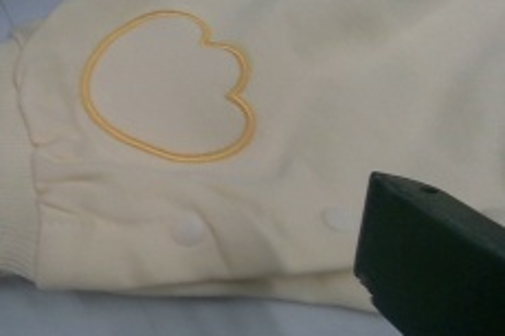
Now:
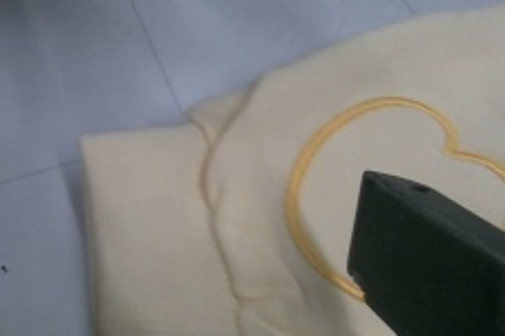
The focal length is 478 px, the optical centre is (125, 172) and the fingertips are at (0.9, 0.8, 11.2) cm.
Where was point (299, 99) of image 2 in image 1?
[92, 15]
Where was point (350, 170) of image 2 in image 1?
[131, 60]
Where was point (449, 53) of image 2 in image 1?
out of view
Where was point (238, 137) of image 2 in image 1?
[40, 45]
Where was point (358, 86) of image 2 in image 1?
[139, 4]
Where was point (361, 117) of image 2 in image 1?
[140, 25]
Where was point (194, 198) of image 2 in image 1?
[8, 85]
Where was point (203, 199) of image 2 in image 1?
[14, 85]
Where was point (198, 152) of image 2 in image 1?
[14, 56]
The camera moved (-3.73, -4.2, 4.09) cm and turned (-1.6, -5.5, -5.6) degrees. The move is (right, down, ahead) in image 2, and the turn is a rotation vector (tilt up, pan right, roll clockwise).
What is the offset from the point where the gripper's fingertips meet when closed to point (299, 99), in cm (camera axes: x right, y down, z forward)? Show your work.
In image 1: (92, 15)
Lens distortion: small
With the camera's turn undone = (92, 15) rotated by (1.6, 5.5, 5.6) degrees = (154, 0)
Parallax in x = 154 - 299 = -145 px
Pixels from centre = 154 - 125 = 29 px
Depth = (focal length * move right - pixels from centre * move ahead) / parallax = (478 * (-3.73) - 29 * 4.09) / (-145) = (-1782.94 - 118.61) / (-145) = -1901.55 / (-145) = 13.1 cm
Right of the camera = (x - centre x) * depth / focal length = (299 - 125) * 13.1 / 478 = 4.8 cm
Down from the camera = (y - centre y) * depth / focal length = (99 - 172) * 13.1 / 478 = -2.0 cm
Offset = (right, down, depth) - fingertips = (4.8, -2.0, 13.1) - (0.9, 0.8, 11.2) = (3.9, -2.8, 1.9) cm
Would closing now pinch that exact spot? no
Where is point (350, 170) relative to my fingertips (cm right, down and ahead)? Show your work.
In image 1: (131, 60)
Lens distortion: small
With the camera's turn undone = (131, 60) rotated by (1.6, 5.5, 5.6) degrees = (189, 48)
Parallax in x = 189 - 350 = -161 px
Pixels from centre = 189 - 125 = 64 px
Depth = (focal length * move right - pixels from centre * move ahead) / parallax = (478 * (-3.73) - 64 * 4.09) / (-161) = (-1782.94 - 261.76) / (-161) = -2044.7 / (-161) = 12.7 cm
Right of the camera = (x - centre x) * depth / focal length = (350 - 125) * 12.7 / 478 = 6.0 cm
Down from the camera = (y - centre y) * depth / focal length = (170 - 172) * 12.7 / 478 = -0.1 cm
Offset = (right, down, depth) - fingertips = (6.0, -0.1, 12.7) - (0.9, 0.8, 11.2) = (5.1, -0.9, 1.5) cm
Would closing now pinch that exact spot? no
